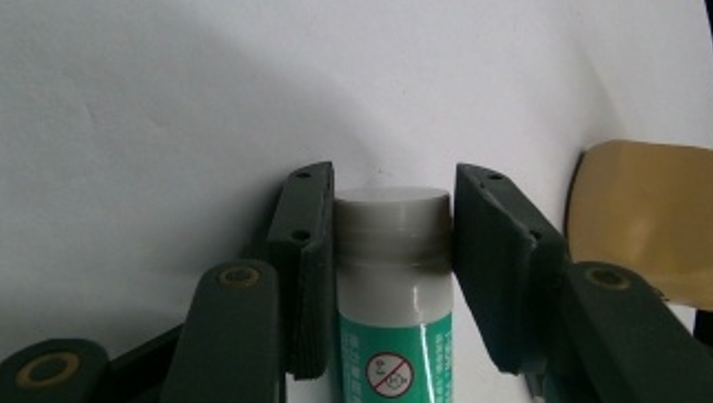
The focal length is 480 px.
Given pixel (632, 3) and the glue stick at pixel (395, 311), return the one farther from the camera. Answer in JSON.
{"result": "pixel (632, 3)"}
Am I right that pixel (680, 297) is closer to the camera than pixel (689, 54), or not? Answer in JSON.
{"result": true}
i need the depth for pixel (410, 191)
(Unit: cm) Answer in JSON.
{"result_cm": 9.9}
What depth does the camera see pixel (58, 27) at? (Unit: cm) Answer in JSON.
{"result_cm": 7.0}
